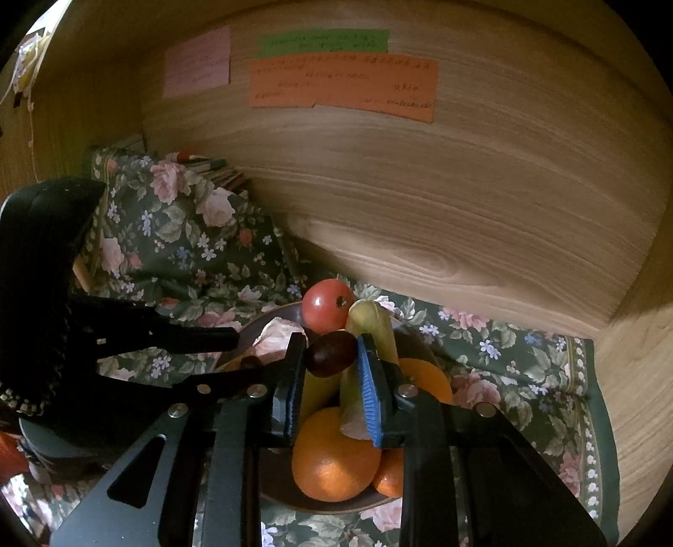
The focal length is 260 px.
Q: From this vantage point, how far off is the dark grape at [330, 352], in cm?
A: 11.3
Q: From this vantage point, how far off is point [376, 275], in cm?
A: 31.2
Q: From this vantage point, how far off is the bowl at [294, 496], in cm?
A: 12.6
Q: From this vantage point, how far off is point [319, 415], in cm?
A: 14.0
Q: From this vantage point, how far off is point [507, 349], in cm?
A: 23.3
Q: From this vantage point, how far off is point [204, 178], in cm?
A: 23.1
